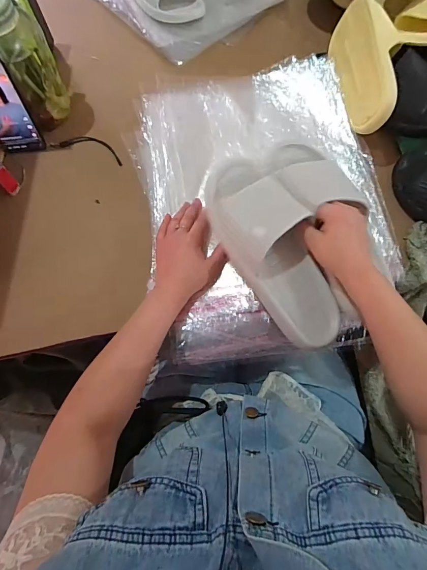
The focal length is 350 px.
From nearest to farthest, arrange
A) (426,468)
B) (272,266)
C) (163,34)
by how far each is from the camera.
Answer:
(426,468), (272,266), (163,34)

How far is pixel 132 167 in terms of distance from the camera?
61.1 centimetres

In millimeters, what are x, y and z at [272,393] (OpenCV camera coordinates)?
(89, 164, 526)

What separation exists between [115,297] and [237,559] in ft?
1.53

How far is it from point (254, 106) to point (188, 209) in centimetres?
22.8

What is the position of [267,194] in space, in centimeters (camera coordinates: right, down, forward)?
(7.0, -11.7, 45.2)

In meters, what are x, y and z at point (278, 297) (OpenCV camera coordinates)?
(0.085, 0.016, 0.457)

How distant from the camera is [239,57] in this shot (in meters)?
0.69

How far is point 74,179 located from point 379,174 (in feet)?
1.69

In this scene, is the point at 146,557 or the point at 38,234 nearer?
the point at 146,557

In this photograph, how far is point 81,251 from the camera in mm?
580

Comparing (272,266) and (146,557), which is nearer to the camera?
(146,557)

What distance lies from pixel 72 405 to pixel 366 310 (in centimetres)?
37.3

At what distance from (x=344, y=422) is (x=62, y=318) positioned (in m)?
0.48

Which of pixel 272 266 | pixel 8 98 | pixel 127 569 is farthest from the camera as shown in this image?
pixel 8 98

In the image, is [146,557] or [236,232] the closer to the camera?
[146,557]

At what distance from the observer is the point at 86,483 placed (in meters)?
0.35

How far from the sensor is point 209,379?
0.60m

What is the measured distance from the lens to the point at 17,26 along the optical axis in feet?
1.66

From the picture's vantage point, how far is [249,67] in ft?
2.23

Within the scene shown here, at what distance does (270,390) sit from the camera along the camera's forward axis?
526mm

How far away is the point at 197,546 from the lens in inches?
9.91

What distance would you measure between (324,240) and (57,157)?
1.549 ft
